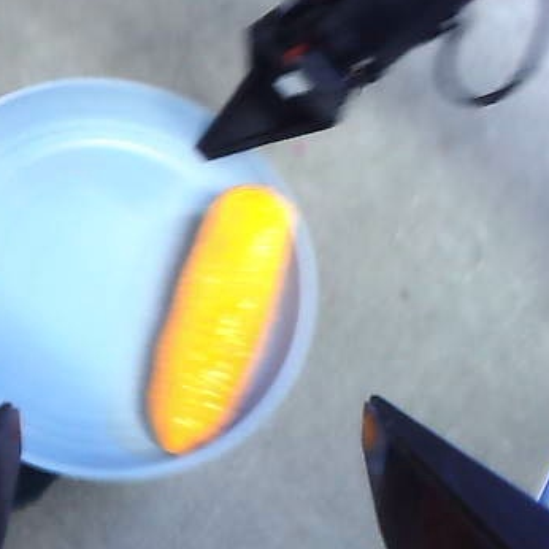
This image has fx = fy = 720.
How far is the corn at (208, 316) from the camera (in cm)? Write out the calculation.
Real size: about 5.9 cm
Endpoints: (170, 303), (273, 340)
Apparent size = sqrt((273 - 170)^2 + (340 - 303)^2) = 109 px
Distance from the camera = focal length * real size / apparent size = 720 * 5.9 / 109 = 39.0 cm
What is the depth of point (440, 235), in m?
0.534
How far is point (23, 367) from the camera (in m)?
0.374
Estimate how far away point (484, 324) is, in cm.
49.9
